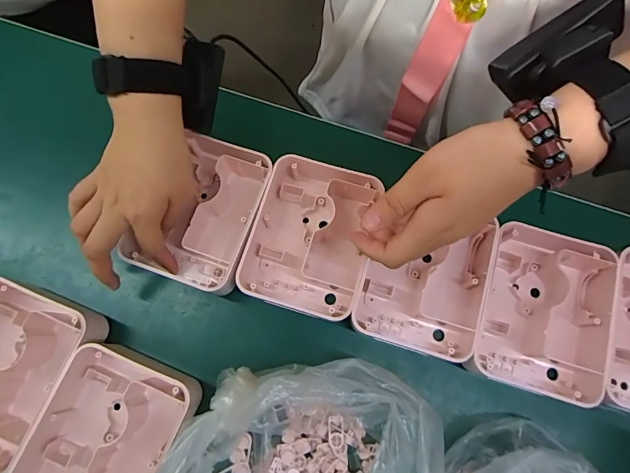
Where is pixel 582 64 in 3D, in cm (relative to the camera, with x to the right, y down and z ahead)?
(14.9, -9.5, 22.2)

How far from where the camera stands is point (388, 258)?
0.874ft

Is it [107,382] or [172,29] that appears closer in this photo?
[172,29]

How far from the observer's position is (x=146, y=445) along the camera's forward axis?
321mm

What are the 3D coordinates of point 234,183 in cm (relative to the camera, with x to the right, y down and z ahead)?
(-7.7, -5.0, 38.4)

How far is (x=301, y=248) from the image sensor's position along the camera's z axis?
363 mm

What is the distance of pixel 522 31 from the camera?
0.886 feet

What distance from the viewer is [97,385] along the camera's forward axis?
336mm

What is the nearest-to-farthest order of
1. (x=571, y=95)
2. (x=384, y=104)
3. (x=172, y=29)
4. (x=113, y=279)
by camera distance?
(x=571, y=95) < (x=172, y=29) < (x=113, y=279) < (x=384, y=104)

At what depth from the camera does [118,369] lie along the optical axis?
1.095ft

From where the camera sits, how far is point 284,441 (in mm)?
316

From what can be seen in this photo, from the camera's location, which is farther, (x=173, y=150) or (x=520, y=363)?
(x=520, y=363)

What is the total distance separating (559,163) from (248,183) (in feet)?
0.852

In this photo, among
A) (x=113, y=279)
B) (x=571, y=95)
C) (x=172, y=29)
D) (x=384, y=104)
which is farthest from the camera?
(x=384, y=104)

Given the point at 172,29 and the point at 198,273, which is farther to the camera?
the point at 198,273

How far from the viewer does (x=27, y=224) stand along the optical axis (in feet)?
1.248

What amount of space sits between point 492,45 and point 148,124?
25.4 centimetres

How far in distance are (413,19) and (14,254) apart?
1.316 ft

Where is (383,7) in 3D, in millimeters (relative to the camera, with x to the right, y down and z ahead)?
(53, -178, 312)

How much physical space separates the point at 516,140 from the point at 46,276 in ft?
1.299

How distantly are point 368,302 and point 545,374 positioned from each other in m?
0.160

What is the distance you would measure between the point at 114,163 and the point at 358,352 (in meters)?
0.252

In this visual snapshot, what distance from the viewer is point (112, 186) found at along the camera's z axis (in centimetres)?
30.6
